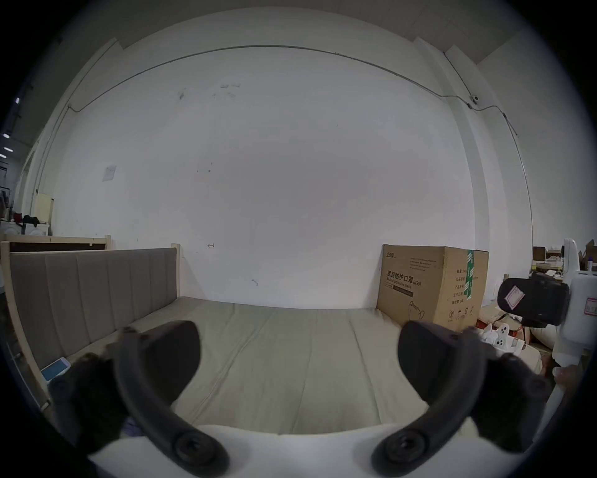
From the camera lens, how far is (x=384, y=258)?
1.243 metres

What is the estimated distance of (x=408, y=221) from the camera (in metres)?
1.303

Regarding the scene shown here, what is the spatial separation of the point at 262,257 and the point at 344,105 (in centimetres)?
147.6

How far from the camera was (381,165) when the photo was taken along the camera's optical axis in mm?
1286

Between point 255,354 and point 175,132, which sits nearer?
point 255,354

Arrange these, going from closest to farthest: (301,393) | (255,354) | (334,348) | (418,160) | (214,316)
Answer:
1. (301,393)
2. (255,354)
3. (334,348)
4. (214,316)
5. (418,160)

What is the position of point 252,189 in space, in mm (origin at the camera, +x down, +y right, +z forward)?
(-350, -322, 1185)

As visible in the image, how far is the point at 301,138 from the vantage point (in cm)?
122.3

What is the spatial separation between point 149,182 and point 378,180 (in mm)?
1911

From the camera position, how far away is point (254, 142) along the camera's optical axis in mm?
1187

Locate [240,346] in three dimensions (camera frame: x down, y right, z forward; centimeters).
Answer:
(44.9, -24.5, 63.1)

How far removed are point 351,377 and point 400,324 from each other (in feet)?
2.080

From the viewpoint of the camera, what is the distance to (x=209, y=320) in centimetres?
80.8

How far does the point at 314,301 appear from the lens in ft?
3.981

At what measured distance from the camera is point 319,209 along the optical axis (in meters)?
1.232

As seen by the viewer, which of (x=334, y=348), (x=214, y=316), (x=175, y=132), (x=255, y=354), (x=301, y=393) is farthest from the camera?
(x=175, y=132)

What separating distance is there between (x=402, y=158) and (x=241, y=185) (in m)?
1.388

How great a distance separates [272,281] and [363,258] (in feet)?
2.236

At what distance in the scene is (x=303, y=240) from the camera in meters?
1.217

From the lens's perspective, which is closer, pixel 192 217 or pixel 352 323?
pixel 352 323

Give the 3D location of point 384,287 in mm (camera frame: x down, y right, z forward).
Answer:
(353, 637, 1193)

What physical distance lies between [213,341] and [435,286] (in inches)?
42.39

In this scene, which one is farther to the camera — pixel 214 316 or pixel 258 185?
pixel 258 185
